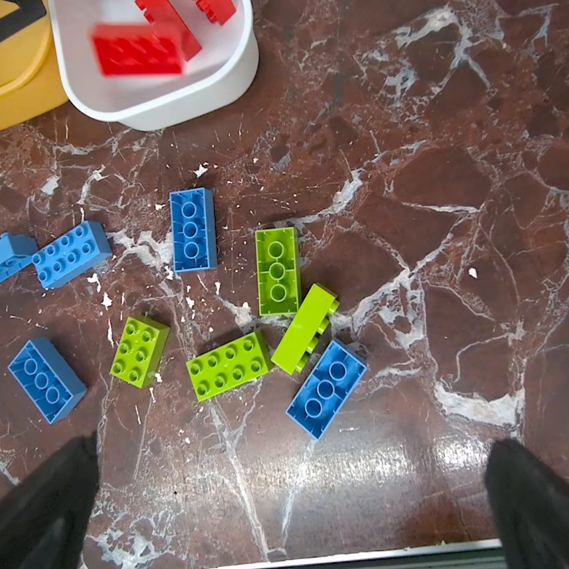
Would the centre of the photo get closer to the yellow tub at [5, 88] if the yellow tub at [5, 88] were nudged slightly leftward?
No.
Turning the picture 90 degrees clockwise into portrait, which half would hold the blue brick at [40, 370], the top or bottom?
Top.
